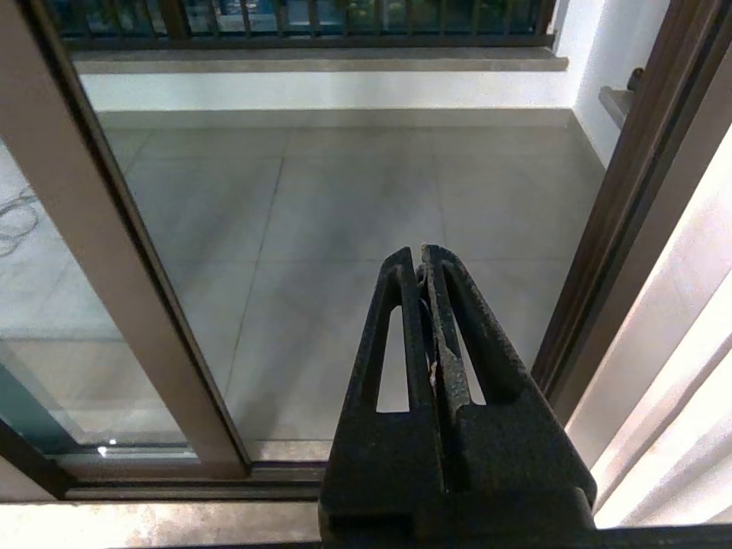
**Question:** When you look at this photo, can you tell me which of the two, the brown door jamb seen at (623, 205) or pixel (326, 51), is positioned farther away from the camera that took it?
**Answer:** pixel (326, 51)

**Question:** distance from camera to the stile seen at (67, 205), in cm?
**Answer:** 53.8 cm

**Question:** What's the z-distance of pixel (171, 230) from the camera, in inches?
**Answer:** 64.8 in

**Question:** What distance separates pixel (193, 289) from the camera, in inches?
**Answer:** 57.6 in

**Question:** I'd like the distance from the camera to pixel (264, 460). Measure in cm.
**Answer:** 109.1 cm

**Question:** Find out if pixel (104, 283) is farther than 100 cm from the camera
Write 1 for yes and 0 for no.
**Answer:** 0

